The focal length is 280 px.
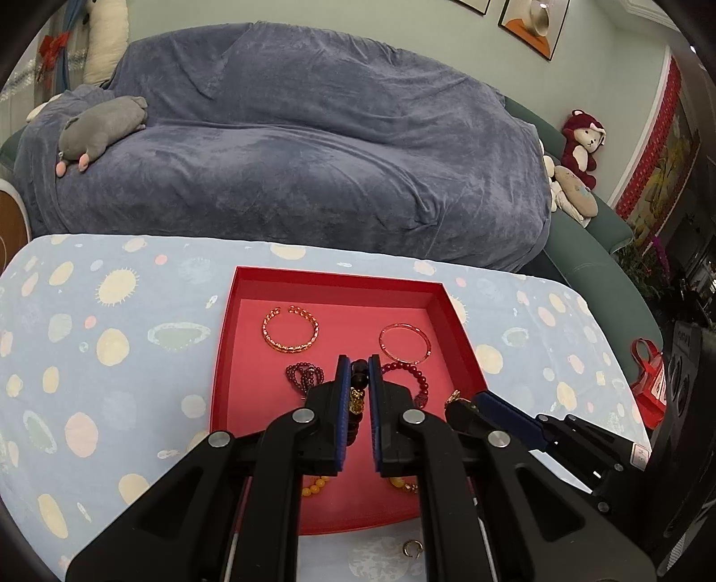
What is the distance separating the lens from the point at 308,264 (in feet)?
1.206

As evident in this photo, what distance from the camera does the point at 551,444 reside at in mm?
108

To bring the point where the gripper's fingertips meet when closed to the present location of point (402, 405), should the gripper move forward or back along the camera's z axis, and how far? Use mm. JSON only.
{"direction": "back", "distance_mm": 45}

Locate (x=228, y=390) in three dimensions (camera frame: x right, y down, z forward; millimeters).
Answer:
(-117, 89, 216)

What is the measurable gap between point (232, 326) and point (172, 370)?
0.078 meters

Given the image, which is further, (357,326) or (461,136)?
(461,136)

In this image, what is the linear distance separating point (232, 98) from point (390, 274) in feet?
3.390

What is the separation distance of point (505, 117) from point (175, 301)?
1.540 metres

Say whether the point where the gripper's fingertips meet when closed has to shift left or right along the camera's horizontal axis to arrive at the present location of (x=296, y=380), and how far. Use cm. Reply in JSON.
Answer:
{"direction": "left", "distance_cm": 5.7}

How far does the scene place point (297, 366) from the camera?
0.252 meters

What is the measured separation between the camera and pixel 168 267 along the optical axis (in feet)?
0.977

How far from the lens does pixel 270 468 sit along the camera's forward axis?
0.056m

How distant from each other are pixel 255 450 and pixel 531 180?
55.75 inches

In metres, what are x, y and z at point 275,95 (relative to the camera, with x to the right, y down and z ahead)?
(-0.326, -0.772, 0.852)

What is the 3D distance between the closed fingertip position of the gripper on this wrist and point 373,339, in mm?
176

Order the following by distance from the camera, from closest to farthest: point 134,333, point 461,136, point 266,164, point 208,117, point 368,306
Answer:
point 134,333, point 368,306, point 266,164, point 208,117, point 461,136

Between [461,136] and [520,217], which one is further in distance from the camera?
[461,136]

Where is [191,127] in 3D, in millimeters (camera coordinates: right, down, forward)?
(-667, -651, 810)

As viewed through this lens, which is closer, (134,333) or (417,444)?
(417,444)

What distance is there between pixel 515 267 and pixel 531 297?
2.403 feet

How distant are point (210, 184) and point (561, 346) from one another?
89.5cm

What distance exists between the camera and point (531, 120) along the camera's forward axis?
1282 mm

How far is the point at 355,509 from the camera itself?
17.4cm

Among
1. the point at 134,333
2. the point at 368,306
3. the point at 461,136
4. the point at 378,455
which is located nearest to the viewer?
the point at 378,455

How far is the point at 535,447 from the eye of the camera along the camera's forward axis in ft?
0.368

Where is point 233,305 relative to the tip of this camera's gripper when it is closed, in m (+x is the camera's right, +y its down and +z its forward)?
(-0.123, -0.020, 0.123)

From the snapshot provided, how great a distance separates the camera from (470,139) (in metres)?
1.034
